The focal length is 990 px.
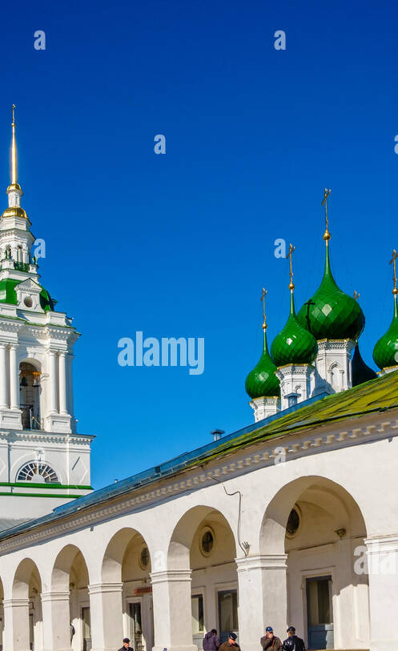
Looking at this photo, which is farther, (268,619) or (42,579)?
(42,579)

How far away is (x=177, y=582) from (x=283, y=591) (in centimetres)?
415

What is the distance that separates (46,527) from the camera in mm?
29780

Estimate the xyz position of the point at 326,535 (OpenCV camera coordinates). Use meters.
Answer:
(2.91, 4.79, 22.41)

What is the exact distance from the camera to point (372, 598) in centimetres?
1679

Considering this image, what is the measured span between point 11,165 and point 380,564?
4191cm

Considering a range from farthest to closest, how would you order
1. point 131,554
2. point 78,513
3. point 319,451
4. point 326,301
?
1. point 326,301
2. point 131,554
3. point 78,513
4. point 319,451

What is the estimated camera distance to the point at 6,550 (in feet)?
112

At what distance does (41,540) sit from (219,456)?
1234cm

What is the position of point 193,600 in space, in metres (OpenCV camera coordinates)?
(-0.16, 8.00, 28.36)

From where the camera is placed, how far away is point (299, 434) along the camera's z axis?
18.2m

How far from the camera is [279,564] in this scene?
63.8 ft

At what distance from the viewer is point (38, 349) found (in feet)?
169

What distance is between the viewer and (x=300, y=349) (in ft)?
135

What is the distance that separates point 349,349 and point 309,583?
1818 centimetres

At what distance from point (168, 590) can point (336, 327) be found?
744 inches

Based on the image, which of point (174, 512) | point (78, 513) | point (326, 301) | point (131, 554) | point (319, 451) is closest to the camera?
point (319, 451)

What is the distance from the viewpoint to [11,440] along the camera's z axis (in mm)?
48595

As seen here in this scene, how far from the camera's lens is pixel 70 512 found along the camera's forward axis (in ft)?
91.1

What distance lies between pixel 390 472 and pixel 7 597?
21.1m

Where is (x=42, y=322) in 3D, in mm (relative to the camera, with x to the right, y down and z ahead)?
(-8180, -159, 51629)

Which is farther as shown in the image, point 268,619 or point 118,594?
point 118,594

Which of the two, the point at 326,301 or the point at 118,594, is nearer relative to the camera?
the point at 118,594
